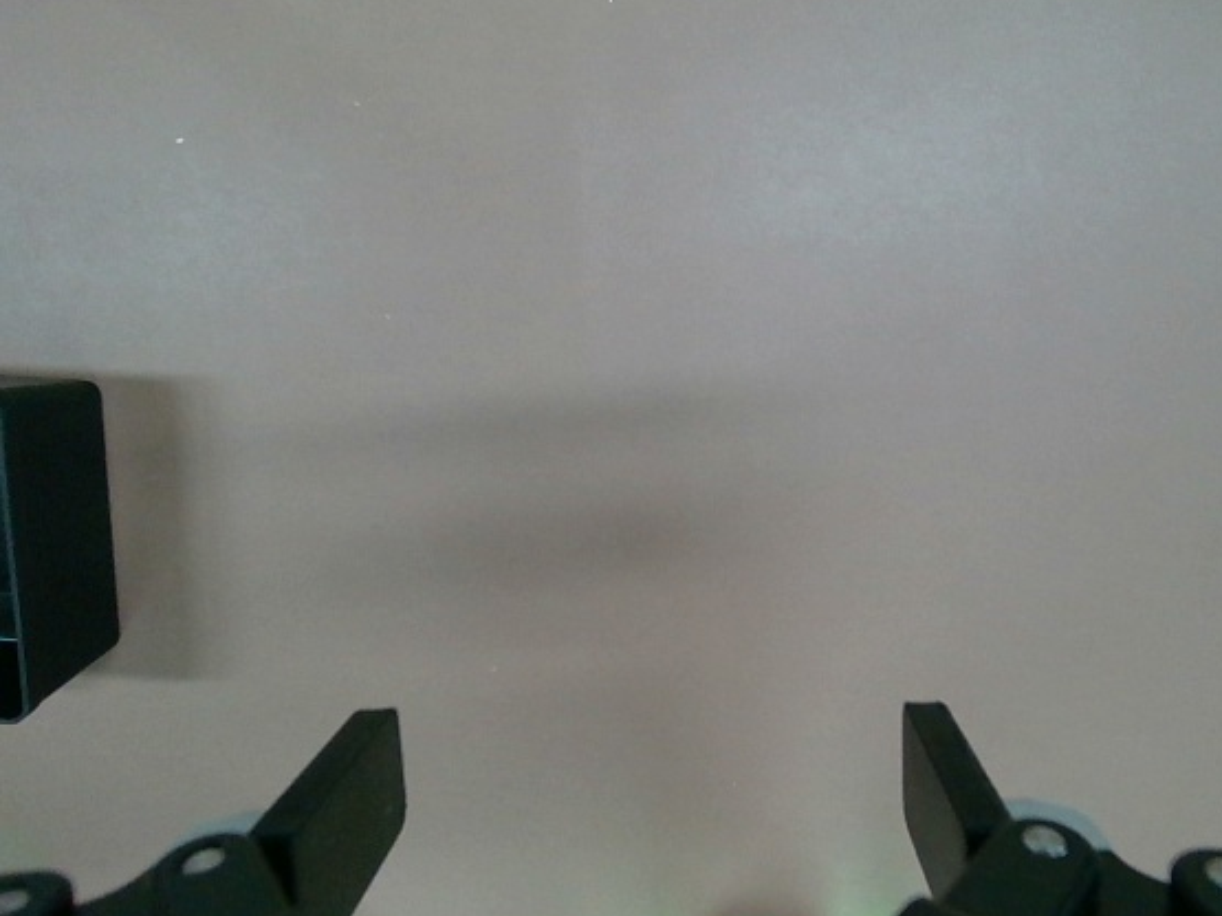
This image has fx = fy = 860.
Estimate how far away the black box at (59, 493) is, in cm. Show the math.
True span ≈ 22.4 cm
Endpoints: (59, 382), (59, 688)
Apparent span = 688 − 382 = 306 px
Distance = focal length × true span ÷ apparent span = 860 × 22.4 ÷ 306 = 63.0 cm
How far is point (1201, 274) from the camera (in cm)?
60.2
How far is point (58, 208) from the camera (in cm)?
63.8
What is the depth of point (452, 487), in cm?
66.1
